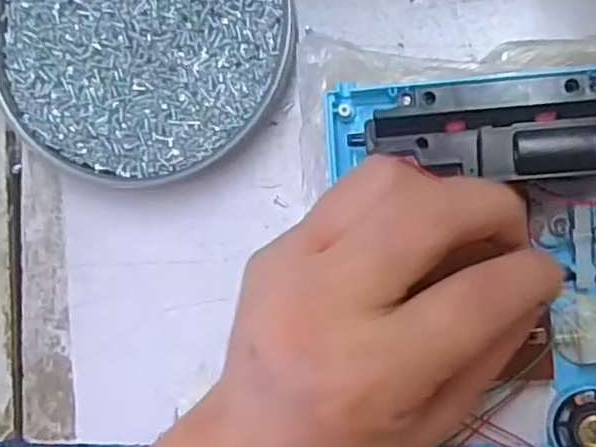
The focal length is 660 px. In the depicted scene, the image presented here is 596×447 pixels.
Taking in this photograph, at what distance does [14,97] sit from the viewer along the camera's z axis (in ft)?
1.027

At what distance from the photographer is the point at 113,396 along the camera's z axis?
328mm

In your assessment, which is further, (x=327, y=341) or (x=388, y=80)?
(x=388, y=80)

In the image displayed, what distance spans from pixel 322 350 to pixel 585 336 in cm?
11.2

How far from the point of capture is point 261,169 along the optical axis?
1.008ft

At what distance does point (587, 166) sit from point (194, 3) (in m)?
0.185

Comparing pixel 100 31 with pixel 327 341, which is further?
pixel 100 31

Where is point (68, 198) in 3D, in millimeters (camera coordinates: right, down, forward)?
(-106, -12, 332)

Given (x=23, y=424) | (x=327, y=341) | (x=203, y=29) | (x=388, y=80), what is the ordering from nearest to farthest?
(x=327, y=341)
(x=388, y=80)
(x=203, y=29)
(x=23, y=424)

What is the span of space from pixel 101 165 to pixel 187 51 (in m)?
0.063

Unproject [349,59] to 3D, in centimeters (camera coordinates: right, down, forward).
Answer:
(2.1, -6.5, 26.1)

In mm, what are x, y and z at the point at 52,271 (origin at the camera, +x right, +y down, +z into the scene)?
(-114, 23, 336)

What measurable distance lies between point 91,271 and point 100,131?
0.221 ft

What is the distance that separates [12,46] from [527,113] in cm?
22.8

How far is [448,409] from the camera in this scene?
0.195m

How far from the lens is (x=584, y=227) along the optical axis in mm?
228

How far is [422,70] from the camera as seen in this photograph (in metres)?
0.252

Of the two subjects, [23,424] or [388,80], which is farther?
[23,424]

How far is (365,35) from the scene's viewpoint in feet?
0.957

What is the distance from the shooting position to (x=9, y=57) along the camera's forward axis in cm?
31.6

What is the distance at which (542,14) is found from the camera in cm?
27.0

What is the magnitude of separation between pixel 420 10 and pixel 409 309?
0.536ft

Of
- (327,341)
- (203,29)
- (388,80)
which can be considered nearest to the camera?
(327,341)
